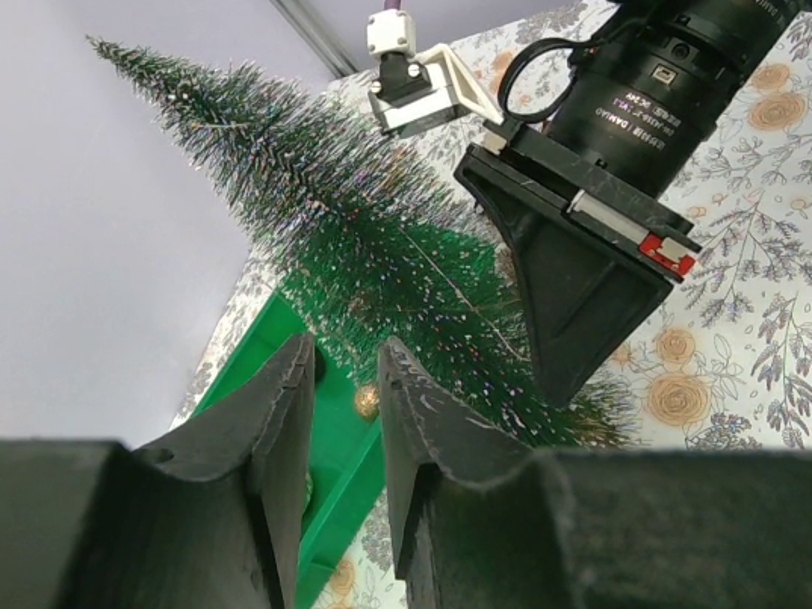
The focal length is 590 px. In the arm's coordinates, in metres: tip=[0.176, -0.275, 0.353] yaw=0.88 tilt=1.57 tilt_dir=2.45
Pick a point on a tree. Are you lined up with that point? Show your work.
Tree: at (374, 245)
Where the gripper would land if it went straight down: (683, 596)
Offset right in the image ≈ -0.042 m
Offset up in the image ≈ 0.116 m
Image right, in the arm's axes = (cos(yaw), sin(yaw)) = (cos(0.88), sin(0.88)) = (0.637, 0.771)
Image up, in the arm's axes = (-sin(yaw), cos(yaw)) = (-0.771, 0.637)
Move = offset right × image right + offset up × image up = -0.042 × (0.637, 0.771) + 0.116 × (-0.771, 0.637) = (-0.116, 0.042) m
Target = tip + move = (0.176, -0.275) + (-0.116, 0.042) = (0.060, -0.233) m
Length of the move = √((-0.116)² + 0.042²) = 0.123 m
Lined up (within 0.02 m)? 0.123 ≥ 0.02, so no
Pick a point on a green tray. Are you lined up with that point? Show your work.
Green tray: at (324, 520)
Where the gripper would land if it went straight down: (683, 596)
Offset right in the image ≈ -0.235 m
Offset up in the image ≈ 0.073 m
Image right, in the arm's axes = (cos(yaw), sin(yaw)) = (cos(0.88), sin(0.88)) = (0.637, 0.771)
Image up, in the arm's axes = (-sin(yaw), cos(yaw)) = (-0.771, 0.637)
Move = offset right × image right + offset up × image up = -0.235 × (0.637, 0.771) + 0.073 × (-0.771, 0.637) = (-0.206, -0.135) m
Target = tip + move = (0.176, -0.275) + (-0.206, -0.135) = (-0.030, -0.410) m
Length of the move = √((-0.206)² + (-0.135)²) = 0.246 m
Lined up (within 0.02 m)? 0.246 ≥ 0.02, so no
